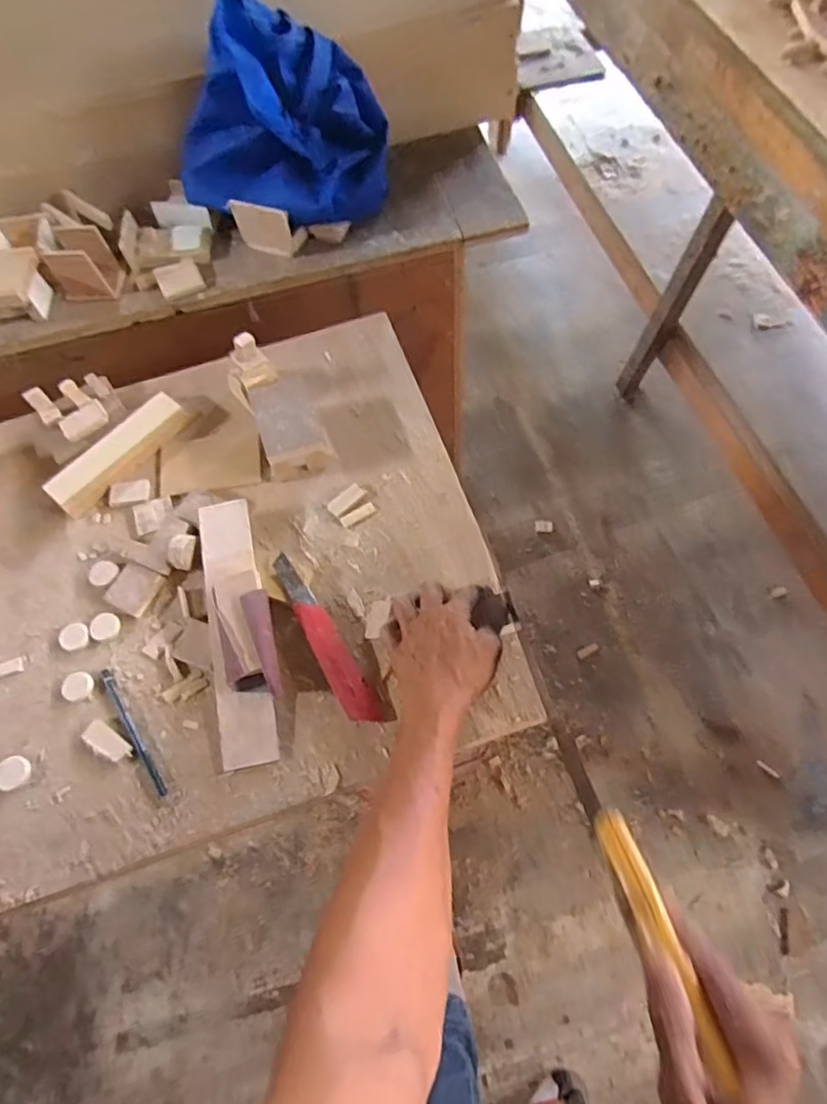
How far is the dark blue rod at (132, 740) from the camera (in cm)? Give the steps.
Opposite edges: (102, 670), (163, 798)
True span ≈ 13.2 cm
Span in the image = √((163 − 102)² + (798 − 670)²) = 142 px
Focal length ≈ 600 px
Distance from the camera = focal length × true span ÷ span in the image = 600 × 13.2 ÷ 142 = 55.8 cm
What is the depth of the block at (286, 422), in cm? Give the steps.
Opposite edges: (274, 380), (305, 476)
True span ≈ 11.2 cm
Span in the image = √((305 − 274)² + (476 − 380)²) = 101 px
Distance from the camera = focal length × true span ÷ span in the image = 600 × 11.2 ÷ 101 = 66.5 cm
